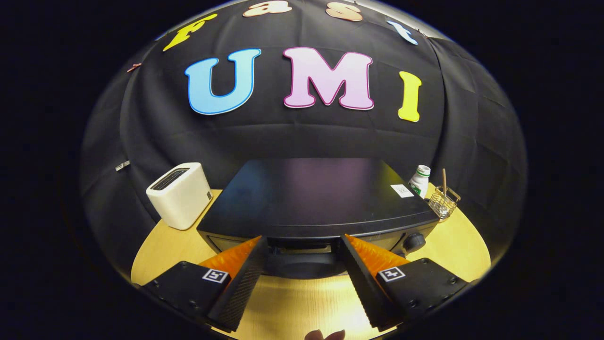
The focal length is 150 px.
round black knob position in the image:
(x=415, y=242)
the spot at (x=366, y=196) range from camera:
8.3 in
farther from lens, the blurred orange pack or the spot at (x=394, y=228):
not in this picture
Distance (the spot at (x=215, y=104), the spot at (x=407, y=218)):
26.8 in
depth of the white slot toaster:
12.8 in
